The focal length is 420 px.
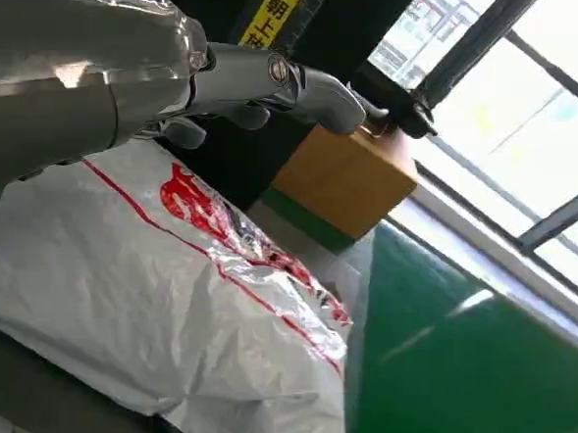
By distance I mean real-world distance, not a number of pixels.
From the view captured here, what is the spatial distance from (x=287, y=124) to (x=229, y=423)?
0.775 ft

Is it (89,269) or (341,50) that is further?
(341,50)

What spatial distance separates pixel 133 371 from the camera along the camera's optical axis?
0.676ft

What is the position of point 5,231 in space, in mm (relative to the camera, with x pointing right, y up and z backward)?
(-142, -8, -199)

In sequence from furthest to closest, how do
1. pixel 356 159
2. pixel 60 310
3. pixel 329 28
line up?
pixel 356 159, pixel 329 28, pixel 60 310

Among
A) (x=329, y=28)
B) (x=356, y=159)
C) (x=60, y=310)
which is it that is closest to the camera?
(x=60, y=310)

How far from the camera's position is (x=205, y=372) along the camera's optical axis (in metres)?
0.205

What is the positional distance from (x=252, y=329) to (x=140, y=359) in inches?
2.28

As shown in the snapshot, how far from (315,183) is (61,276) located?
371 millimetres

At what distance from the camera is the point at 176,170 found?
0.916ft

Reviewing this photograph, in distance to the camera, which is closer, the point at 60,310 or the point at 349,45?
the point at 60,310

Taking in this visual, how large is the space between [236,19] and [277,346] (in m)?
0.256

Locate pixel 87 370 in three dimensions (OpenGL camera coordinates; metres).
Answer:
(-0.108, -0.083, -0.215)

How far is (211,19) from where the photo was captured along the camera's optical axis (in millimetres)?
336

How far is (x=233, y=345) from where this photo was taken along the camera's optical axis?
0.208 m

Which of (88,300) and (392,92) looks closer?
(88,300)

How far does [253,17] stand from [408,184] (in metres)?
0.276

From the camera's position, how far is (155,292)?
20.6 cm

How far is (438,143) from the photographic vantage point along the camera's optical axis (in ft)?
6.824

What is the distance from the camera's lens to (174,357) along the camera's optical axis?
0.202 meters

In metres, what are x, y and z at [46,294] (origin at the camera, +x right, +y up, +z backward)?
(-0.122, -0.039, -0.202)

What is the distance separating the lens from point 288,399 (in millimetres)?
206
